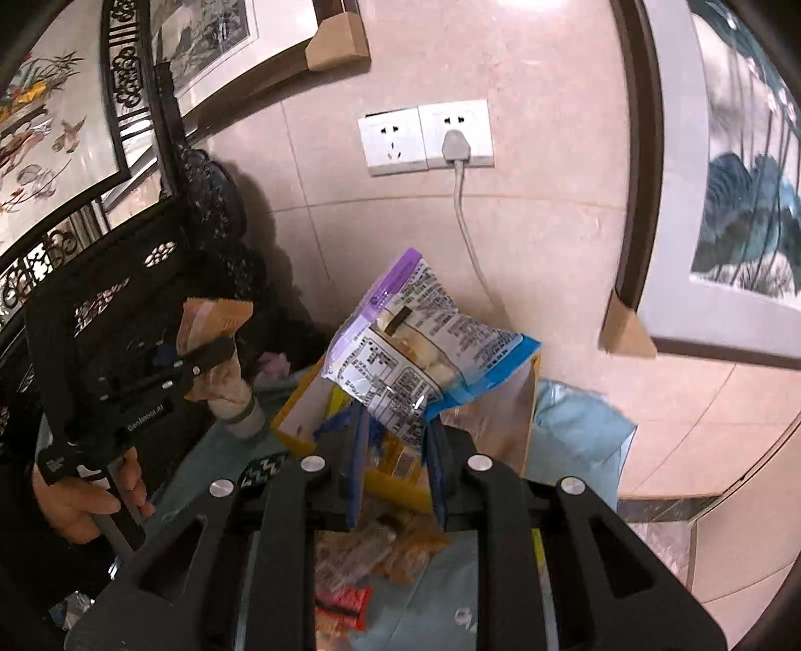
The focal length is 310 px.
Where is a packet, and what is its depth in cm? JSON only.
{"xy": [407, 353], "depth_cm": 12.7}
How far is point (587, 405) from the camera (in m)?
0.42
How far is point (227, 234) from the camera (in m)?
0.46
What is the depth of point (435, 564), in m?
0.31
